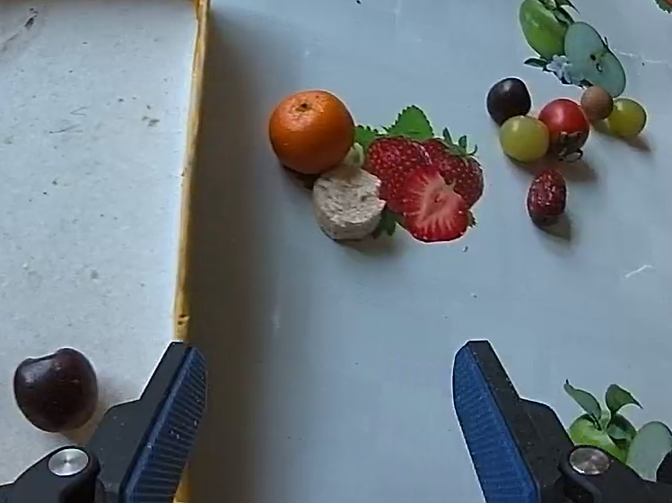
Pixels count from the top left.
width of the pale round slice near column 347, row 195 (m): 0.03
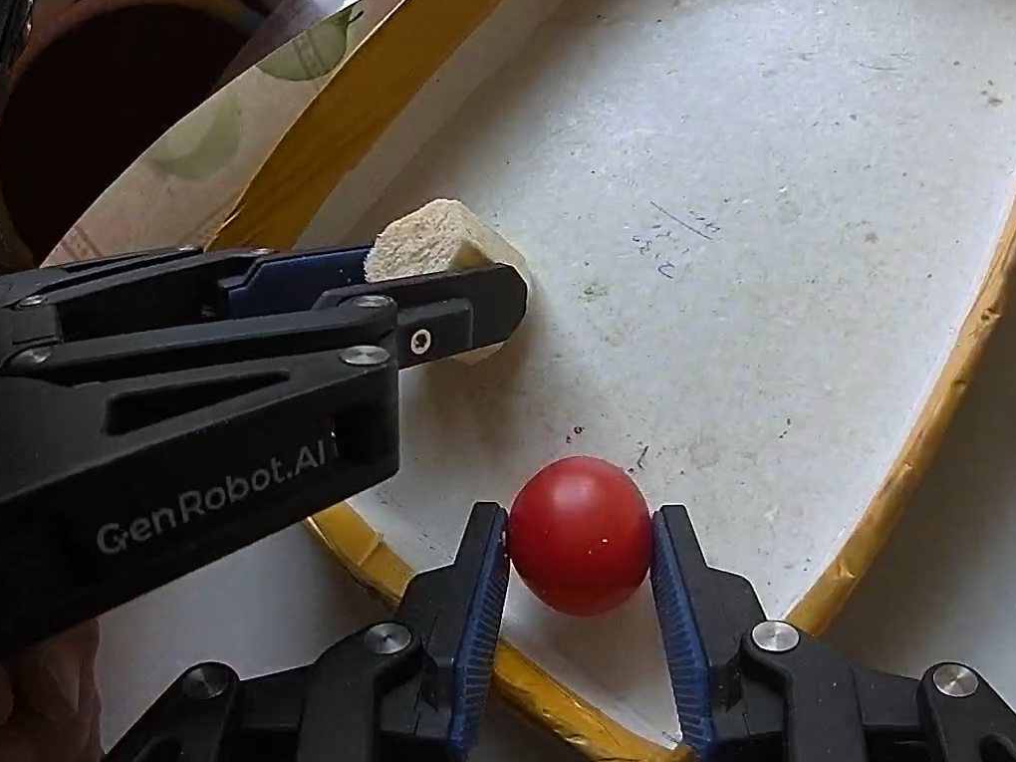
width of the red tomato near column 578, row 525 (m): 0.03
